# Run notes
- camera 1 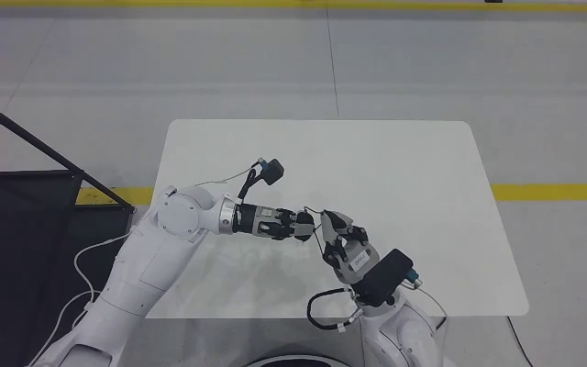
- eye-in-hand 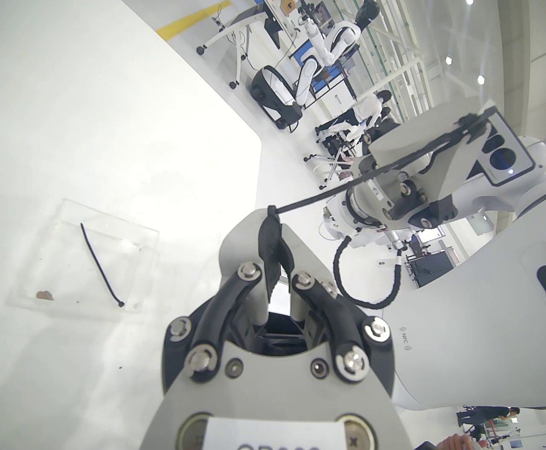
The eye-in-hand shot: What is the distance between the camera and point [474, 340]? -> 10.4 inches
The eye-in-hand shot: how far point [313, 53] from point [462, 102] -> 108.5 inches
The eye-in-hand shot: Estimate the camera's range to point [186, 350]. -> 2.6 inches
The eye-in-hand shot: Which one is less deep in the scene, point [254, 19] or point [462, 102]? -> point [462, 102]
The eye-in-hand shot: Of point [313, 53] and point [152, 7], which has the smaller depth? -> point [152, 7]
